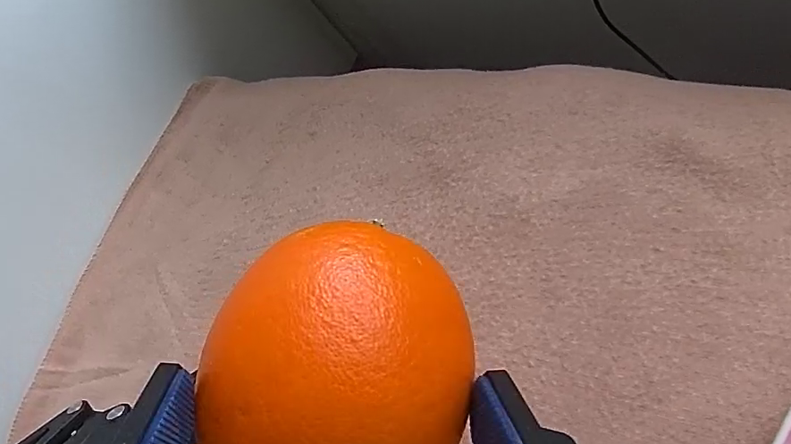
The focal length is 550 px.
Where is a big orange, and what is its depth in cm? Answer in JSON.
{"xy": [339, 344], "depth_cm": 10.6}
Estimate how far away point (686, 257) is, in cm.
15.2
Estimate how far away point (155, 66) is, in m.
0.380
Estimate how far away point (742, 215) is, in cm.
14.4
